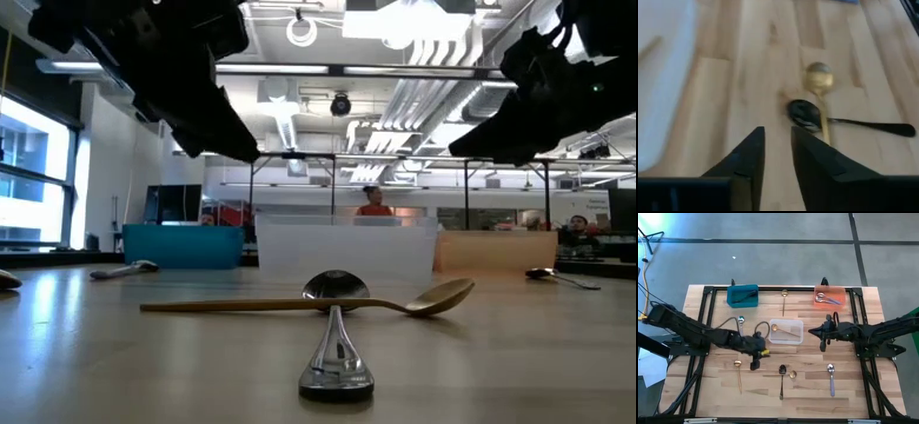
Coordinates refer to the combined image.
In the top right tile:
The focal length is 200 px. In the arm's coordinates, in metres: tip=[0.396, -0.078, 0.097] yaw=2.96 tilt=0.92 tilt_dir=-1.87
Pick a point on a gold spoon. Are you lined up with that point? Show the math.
Gold spoon: at (820, 90)
Where the gripper would land if lowered vertically: (757, 177)
Offset right in the image ≈ 0.082 m
Offset up in the image ≈ 0.109 m
Image right, in the arm's axes = (cos(yaw), sin(yaw)) = (cos(2.96), sin(2.96)) = (-0.984, 0.181)
Image up, in the arm's axes = (-sin(yaw), cos(yaw)) = (-0.181, -0.984)
Move = offset right × image right + offset up × image up = 0.082 × (-0.984, 0.181) + 0.109 × (-0.181, -0.984) = (-0.100, -0.092) m
Goal = tip + move = (0.396, -0.078) + (-0.100, -0.092) = (0.296, -0.170) m
Distance to move = √((-0.100)² + (-0.092)²) = 0.136 m
Lined up (within 0.02 m)? 0.136 ≥ 0.02, so no
